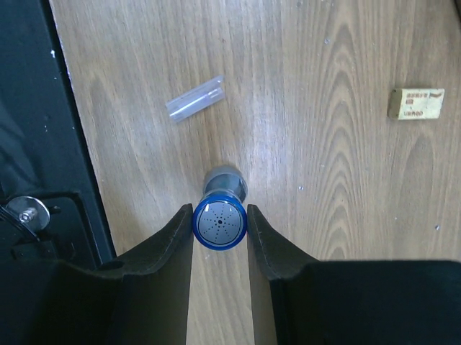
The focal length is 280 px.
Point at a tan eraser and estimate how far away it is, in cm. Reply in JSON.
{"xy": [410, 103], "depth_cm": 20.0}
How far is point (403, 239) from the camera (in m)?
0.256
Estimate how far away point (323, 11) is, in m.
0.186
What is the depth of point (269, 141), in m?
0.212
